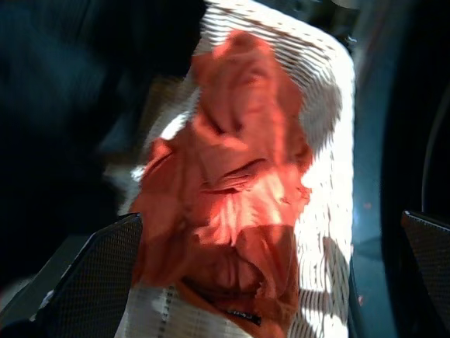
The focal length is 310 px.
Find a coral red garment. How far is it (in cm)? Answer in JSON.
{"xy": [223, 197], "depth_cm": 21.6}
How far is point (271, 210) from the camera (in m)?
0.21
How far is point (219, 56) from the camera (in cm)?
26.6
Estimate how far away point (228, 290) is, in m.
0.22
